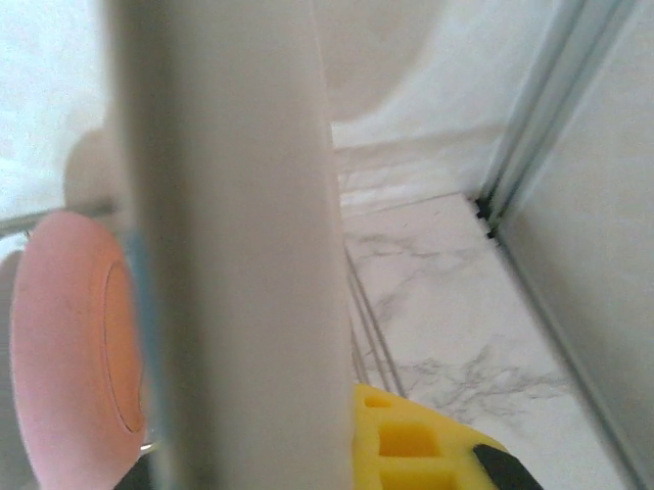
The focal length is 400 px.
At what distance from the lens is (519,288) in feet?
1.367

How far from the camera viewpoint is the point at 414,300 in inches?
16.18

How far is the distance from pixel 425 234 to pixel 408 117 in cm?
14.1

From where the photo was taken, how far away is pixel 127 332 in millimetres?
265

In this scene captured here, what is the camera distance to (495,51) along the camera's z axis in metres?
0.326

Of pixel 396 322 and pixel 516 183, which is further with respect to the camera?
pixel 516 183

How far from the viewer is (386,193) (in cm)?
44.9

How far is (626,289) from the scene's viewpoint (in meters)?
0.346

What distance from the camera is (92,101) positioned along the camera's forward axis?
10.88 inches

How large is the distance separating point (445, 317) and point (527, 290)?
0.129m

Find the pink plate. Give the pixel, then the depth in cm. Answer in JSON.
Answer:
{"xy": [72, 347], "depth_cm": 20.5}

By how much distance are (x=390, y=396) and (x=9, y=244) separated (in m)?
0.404

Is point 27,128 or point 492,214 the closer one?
point 27,128

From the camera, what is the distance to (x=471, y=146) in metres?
0.419

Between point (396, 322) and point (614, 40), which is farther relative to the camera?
point (396, 322)

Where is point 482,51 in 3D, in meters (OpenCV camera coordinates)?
(0.126, -0.159, 0.323)

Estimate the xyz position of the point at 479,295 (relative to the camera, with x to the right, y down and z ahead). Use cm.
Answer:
(15.7, 4.8, 41.1)

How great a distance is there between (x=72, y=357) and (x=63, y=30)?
0.620 feet
